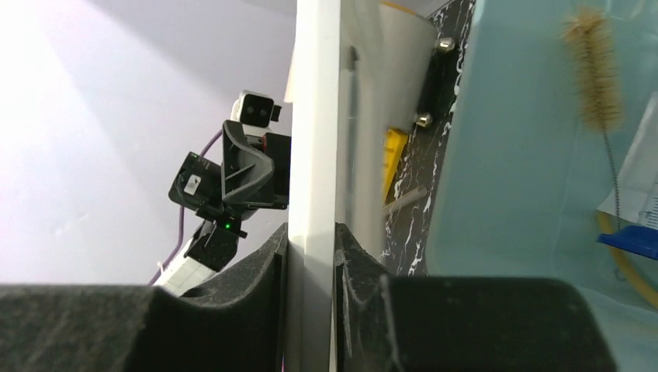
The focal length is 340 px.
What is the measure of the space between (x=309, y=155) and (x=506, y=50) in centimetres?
20.9

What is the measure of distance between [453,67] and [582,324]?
582mm

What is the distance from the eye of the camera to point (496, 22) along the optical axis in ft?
0.799

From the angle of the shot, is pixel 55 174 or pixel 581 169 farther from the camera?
pixel 55 174

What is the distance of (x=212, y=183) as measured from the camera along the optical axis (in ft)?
1.477

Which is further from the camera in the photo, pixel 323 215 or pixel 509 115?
pixel 509 115

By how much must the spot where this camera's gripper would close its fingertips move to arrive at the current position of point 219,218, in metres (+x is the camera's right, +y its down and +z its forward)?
(-0.144, 0.023, 0.317)

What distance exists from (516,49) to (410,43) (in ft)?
0.934

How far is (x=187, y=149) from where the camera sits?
872 mm

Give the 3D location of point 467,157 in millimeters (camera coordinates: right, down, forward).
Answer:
(103, -24, 250)

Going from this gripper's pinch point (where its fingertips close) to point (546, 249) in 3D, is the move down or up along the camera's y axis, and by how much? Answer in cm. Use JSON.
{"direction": "down", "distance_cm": 3.0}

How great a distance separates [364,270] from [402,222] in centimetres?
54.1

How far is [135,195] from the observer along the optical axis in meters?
0.864

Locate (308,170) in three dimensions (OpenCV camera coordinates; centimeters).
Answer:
(-0.7, -0.7, 11.6)

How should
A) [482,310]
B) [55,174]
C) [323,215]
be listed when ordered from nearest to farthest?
[482,310]
[323,215]
[55,174]

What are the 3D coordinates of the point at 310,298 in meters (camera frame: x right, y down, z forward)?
(-0.006, 0.036, 0.110)

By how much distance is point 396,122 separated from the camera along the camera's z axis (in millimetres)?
547

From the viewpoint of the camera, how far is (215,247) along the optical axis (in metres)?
0.476

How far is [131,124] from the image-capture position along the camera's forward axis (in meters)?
0.838

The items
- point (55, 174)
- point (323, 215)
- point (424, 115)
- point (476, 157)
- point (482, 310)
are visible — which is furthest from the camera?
point (55, 174)

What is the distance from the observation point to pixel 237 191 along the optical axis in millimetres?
358

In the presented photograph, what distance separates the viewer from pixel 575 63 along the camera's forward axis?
0.819 ft

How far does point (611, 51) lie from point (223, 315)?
32.4cm

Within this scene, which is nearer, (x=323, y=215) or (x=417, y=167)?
(x=323, y=215)

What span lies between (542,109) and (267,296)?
0.877 feet

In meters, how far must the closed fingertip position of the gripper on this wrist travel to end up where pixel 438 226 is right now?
0.133

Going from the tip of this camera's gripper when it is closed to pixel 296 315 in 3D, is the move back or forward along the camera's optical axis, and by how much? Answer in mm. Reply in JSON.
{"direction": "back", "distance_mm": 40}
